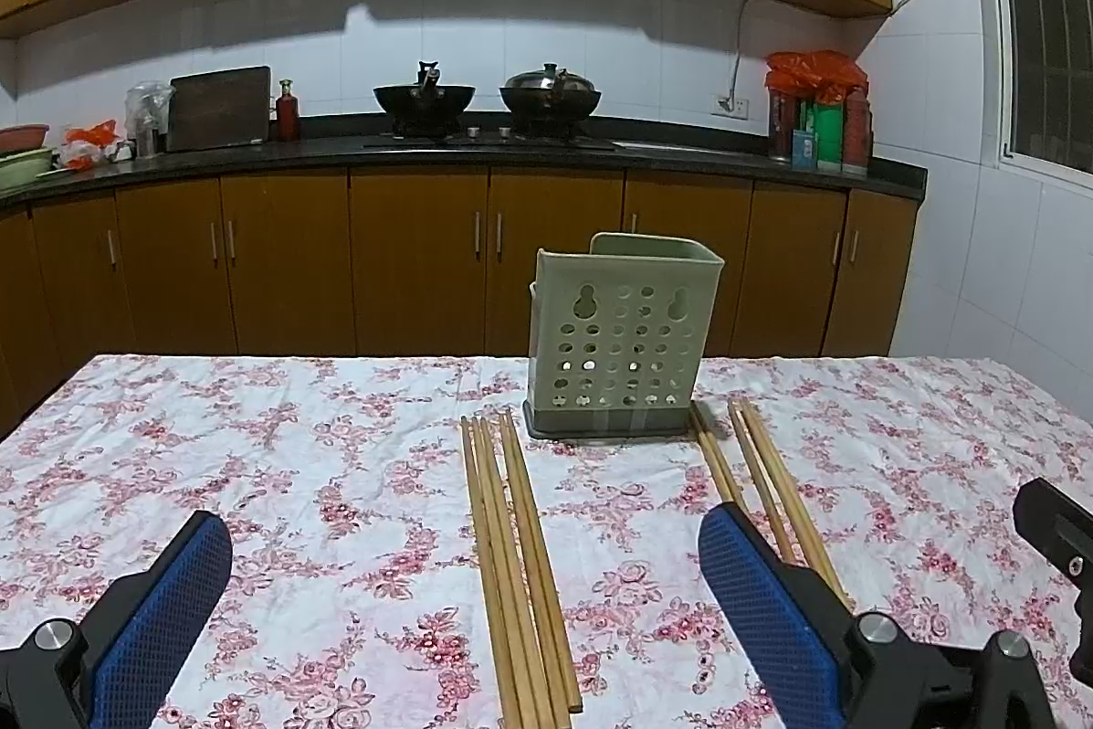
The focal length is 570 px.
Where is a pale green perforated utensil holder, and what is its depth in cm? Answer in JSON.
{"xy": [625, 335], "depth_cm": 38.8}
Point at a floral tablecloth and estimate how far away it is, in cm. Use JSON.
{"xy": [304, 489], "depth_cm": 35.7}
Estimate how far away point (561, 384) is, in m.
0.408
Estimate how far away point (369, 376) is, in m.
0.509
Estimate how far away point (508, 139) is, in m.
1.611
